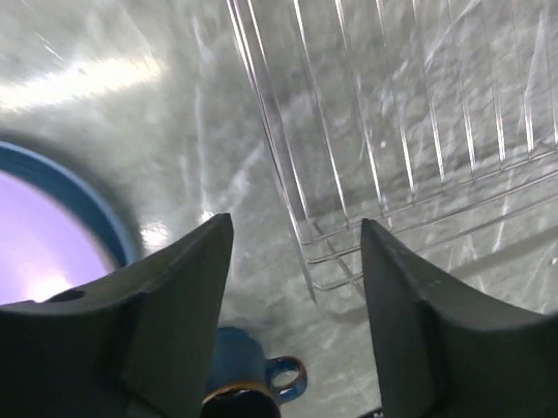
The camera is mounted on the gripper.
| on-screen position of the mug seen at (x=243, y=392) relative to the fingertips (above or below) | Below |
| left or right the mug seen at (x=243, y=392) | Left |
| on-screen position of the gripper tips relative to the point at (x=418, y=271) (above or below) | Above |
